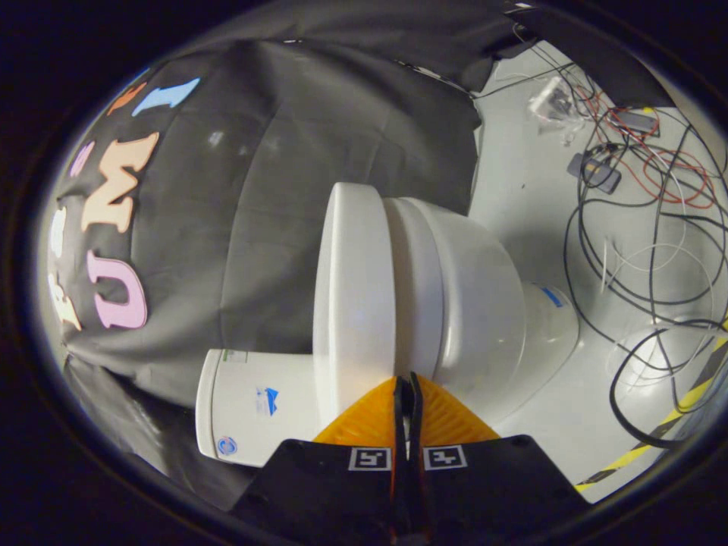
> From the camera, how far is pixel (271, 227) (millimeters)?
653
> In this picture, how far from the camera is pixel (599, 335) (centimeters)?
22.6
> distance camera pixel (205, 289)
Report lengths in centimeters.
63.5
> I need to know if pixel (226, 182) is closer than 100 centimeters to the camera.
Yes
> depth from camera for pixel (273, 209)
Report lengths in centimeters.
64.5
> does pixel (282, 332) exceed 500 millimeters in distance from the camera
Yes
